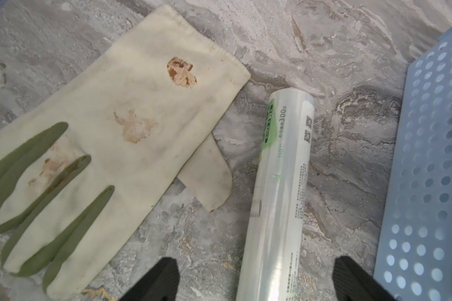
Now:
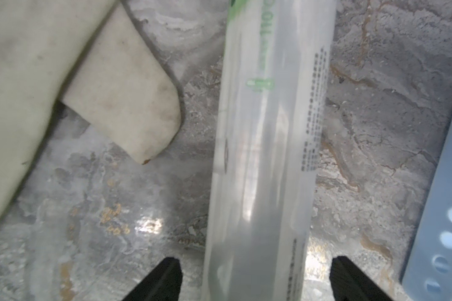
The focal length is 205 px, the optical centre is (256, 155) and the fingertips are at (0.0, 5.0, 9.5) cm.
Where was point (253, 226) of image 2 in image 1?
[271, 242]
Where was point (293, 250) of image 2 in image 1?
[291, 259]
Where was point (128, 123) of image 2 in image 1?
[207, 189]
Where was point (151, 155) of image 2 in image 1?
[215, 207]
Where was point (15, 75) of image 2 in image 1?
[163, 163]
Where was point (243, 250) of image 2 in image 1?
[266, 257]
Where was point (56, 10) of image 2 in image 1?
[186, 137]
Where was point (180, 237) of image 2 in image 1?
[222, 261]
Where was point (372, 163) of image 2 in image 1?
[339, 224]
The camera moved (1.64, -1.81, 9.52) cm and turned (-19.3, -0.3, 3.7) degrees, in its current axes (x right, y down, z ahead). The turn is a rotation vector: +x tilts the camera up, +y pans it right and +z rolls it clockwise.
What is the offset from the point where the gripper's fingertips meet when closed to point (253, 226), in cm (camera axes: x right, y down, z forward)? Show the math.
Match in image 1: (271, 242)
Lens distortion: small, but non-square pixels can throw off triangulation
Depth ≈ 7.7 cm
Right of the camera ≈ -0.1 cm
Down from the camera ≈ 2.5 cm
Offset = (right, down, depth) - fingertips = (-0.1, 2.5, 7.7) - (0.0, 5.0, 9.5) = (-0.1, -2.5, -1.8) cm
If I closed now, would that point be between the fingertips? no
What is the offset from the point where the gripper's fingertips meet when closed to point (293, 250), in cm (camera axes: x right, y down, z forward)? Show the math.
Match in image 1: (291, 259)
Lens distortion: small
Corrected for the turn = (291, 259) rotated by (19.3, 0.3, -3.7) degrees = (292, 180)
Disparity in y = 180 - 250 = -70 px
Pixels from centre = 180 - 155 = 25 px
Depth = (focal length × move down - pixels from centre × move ahead) / disparity = (205 × (-1.81) - 25 × 9.52) / (-70) = (-371.05 - 238) / (-70) = -609.05 / (-70) = 8.7 cm
Right of the camera ≈ 1.6 cm
Down from the camera ≈ 3.8 cm
Offset = (right, down, depth) - fingertips = (1.6, 3.8, 8.7) - (0.0, 5.0, 9.5) = (1.6, -1.2, -0.8) cm
If I closed now, would that point be between the fingertips? maybe
